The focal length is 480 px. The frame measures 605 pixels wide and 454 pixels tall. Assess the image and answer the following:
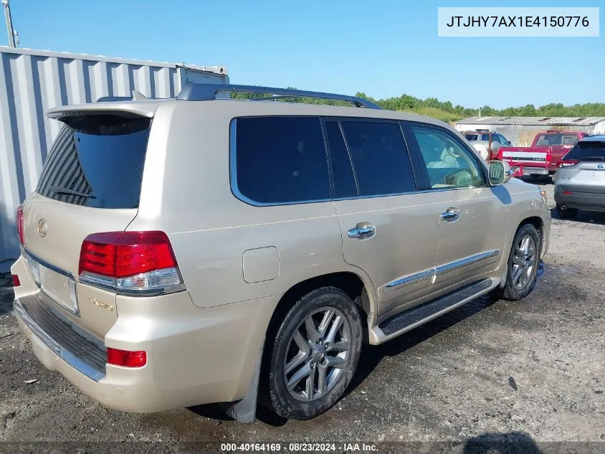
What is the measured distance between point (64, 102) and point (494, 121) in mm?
35274

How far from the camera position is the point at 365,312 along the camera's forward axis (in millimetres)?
3232

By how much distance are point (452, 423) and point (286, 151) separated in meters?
1.92

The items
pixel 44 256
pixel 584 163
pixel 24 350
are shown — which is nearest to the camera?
pixel 44 256

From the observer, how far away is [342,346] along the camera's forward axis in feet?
10.1

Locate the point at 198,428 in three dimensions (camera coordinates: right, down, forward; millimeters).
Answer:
(-615, 1196, 2858)

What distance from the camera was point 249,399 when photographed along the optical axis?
8.40 feet

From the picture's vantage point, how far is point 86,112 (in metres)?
2.63

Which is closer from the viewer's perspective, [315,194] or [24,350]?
[315,194]

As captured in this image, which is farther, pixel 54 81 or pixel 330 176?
pixel 54 81

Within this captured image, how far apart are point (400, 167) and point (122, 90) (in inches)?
188

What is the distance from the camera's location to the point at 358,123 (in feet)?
10.9

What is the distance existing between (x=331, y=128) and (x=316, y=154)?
10.4 inches

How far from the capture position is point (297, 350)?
9.37 feet

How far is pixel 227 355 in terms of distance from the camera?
239cm

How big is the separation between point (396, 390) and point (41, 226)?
2.45 meters

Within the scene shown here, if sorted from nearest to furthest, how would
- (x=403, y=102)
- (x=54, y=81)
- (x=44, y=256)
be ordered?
(x=44, y=256), (x=54, y=81), (x=403, y=102)

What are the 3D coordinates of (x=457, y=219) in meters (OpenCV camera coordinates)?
(1.22, -0.06, 3.78)

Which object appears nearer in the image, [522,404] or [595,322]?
[522,404]

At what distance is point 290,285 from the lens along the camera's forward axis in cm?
258

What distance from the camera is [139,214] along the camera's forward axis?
220 centimetres

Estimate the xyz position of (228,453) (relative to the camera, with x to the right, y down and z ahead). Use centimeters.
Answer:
(-41, 125, 265)

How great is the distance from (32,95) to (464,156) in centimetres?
513
